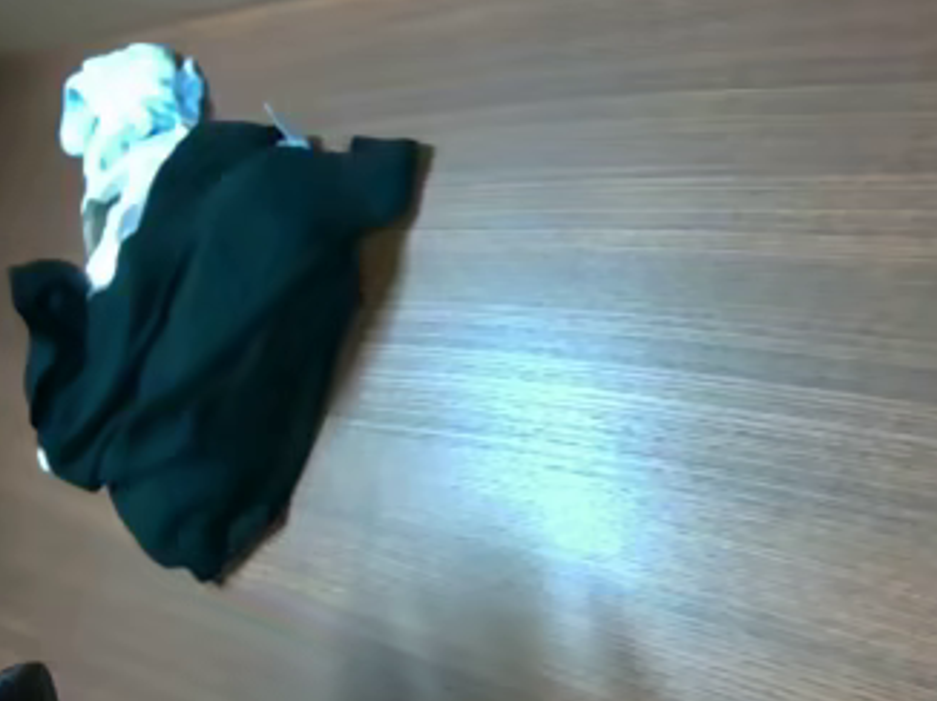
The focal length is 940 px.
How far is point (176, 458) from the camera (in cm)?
50.6
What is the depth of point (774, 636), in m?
0.358
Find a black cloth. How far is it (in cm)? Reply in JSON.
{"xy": [182, 360], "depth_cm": 49.9}
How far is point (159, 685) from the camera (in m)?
0.542
